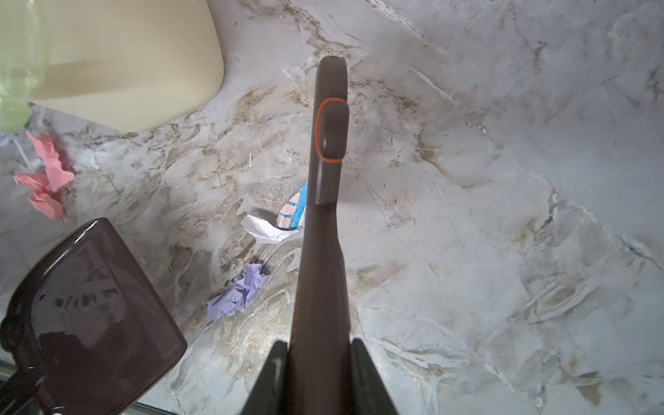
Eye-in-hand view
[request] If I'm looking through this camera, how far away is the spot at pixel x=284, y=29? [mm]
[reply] About 354 millimeters.
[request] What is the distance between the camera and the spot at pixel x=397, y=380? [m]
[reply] About 0.309 meters from the camera.
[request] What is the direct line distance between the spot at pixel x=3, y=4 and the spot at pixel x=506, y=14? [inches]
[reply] ~16.9 inches
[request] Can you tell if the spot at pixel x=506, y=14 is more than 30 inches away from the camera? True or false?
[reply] False
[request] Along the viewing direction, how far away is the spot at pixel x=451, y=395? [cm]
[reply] Close to 30.0 centimeters.
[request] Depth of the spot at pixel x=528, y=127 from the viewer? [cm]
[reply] The camera is 30.4 centimeters from the spot at pixel x=528, y=127.
